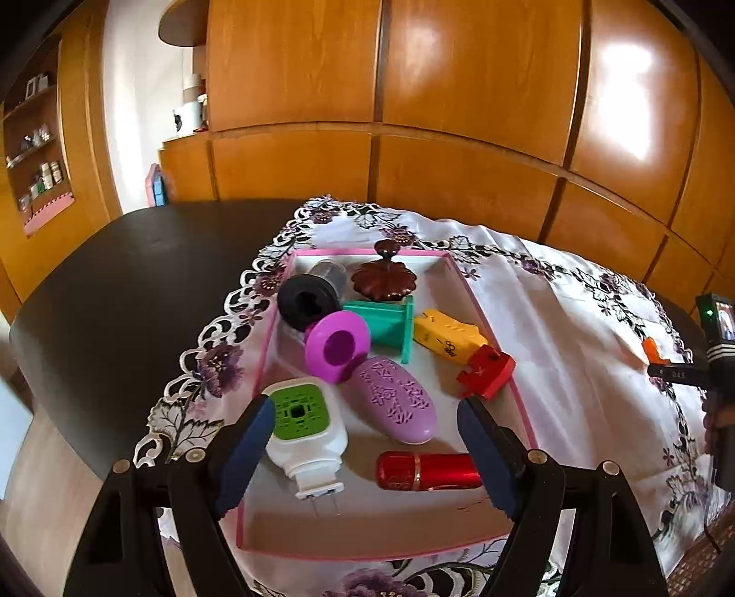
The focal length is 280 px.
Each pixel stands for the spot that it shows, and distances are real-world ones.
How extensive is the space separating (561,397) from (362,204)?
0.457m

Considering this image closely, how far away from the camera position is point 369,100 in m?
0.403

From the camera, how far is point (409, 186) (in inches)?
20.09

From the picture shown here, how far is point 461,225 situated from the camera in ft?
1.549

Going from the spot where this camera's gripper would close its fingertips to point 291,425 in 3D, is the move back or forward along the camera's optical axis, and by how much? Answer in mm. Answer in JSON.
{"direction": "forward", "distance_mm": 21}

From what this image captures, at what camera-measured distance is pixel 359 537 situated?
5.38 inches

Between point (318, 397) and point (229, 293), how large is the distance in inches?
8.06

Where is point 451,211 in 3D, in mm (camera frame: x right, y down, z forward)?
(175, -223, 527)

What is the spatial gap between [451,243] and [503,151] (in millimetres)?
239

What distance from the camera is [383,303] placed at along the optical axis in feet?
0.800

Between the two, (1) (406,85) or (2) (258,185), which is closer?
(1) (406,85)

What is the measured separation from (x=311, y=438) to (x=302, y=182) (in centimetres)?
54.1

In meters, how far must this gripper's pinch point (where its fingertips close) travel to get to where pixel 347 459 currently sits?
0.077

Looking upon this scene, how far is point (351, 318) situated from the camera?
0.703ft

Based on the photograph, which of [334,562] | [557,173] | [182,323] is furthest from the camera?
[557,173]

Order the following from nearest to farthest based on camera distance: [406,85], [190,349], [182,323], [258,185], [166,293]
[190,349]
[182,323]
[166,293]
[406,85]
[258,185]

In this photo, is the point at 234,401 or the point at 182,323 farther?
the point at 182,323

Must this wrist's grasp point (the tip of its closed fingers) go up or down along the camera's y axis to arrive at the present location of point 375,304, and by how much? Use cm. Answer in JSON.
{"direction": "up", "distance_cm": 4.9}

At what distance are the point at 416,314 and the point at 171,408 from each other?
25.0 centimetres

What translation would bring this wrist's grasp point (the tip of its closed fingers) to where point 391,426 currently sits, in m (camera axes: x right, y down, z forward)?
(0.017, 0.034, 0.045)

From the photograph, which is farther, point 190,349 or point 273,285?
point 273,285

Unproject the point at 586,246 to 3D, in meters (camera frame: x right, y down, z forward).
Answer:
(0.513, -0.173, 0.489)

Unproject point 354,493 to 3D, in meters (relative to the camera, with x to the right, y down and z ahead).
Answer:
(-0.007, 0.112, 0.159)

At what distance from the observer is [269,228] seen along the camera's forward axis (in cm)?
43.1

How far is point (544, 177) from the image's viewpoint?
1.398 ft

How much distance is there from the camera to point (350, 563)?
12.8 centimetres

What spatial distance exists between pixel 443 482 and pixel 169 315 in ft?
1.066
